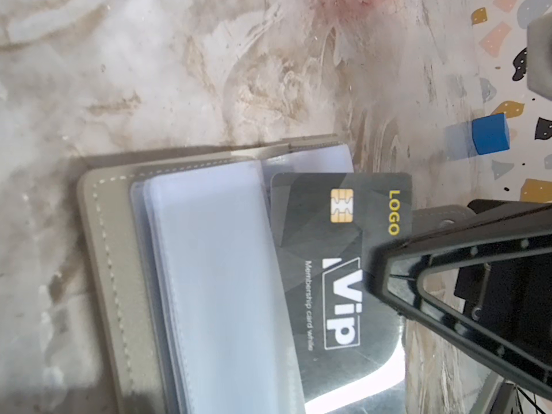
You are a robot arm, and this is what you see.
Distance of the dark Vip card at 326,268 from camera < 34 cm? Yes or no?
Yes
Pixel 416,410 vs pixel 429,302: is the first one farther from the camera? Yes or no?
Yes
The dark Vip card at 326,268 from pixel 550,367, distance (centimetres)?
8.0
For this image, is pixel 550,367 less than 9 cm away from the camera? Yes or no?
No
